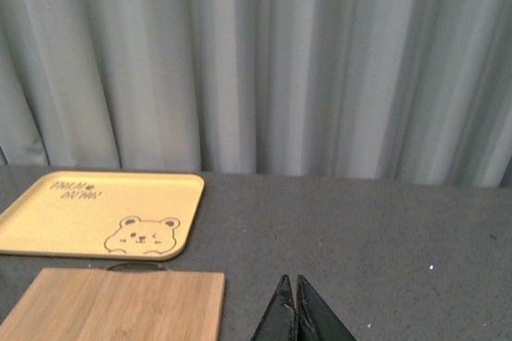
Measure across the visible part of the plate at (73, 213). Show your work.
Physical size ≈ 30.5 cm
Edges: (4, 212), (192, 217)
Apparent size = √((192 - 4)² + (217 - 212)²) = 188 px
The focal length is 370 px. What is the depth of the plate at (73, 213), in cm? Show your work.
Distance = focal length × physical size / apparent size = 370 × 30.5 / 188 = 60.0 cm
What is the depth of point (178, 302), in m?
0.424
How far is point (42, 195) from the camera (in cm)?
64.8
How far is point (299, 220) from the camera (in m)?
0.592
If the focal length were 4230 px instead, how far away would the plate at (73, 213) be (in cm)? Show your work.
Distance = focal length × physical size / apparent size = 4230 × 30.5 / 188 = 686.2 cm
